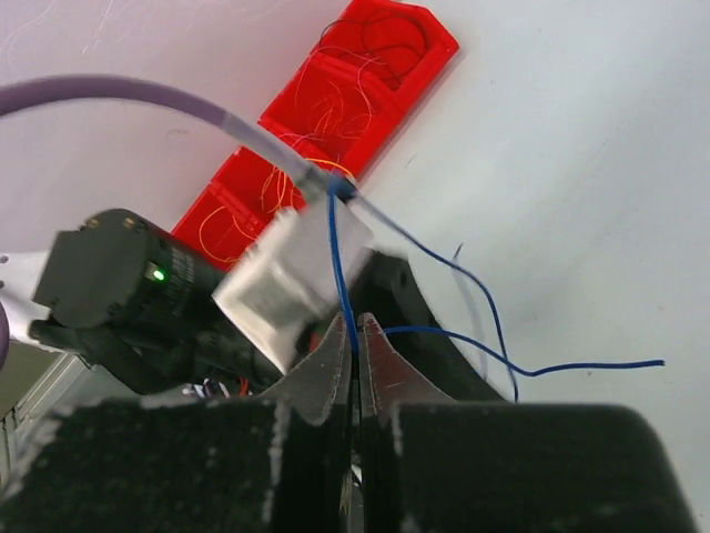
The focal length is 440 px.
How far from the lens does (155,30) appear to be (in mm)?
577

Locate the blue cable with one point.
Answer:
(335,250)

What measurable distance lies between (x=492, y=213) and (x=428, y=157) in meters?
0.126

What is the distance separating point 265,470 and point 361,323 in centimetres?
9.6

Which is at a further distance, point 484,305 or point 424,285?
point 424,285

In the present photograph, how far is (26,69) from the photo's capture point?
0.526 metres

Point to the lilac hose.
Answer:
(100,88)

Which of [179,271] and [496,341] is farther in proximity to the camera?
[496,341]

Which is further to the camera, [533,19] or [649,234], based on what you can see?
[533,19]

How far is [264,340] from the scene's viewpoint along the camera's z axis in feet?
0.573

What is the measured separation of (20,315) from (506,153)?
491mm

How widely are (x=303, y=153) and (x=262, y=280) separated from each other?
0.443m

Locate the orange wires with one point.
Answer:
[332,111]

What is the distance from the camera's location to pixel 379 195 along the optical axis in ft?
1.927

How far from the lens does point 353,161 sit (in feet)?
1.903

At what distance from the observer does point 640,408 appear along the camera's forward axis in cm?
37.2

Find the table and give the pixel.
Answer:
(588, 154)

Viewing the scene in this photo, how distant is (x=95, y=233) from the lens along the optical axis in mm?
196

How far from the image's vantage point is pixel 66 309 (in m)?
0.189

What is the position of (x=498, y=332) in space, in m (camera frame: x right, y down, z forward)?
(0.144, 0.065, 0.451)

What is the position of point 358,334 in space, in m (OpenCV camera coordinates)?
(0.000, 0.017, 0.117)
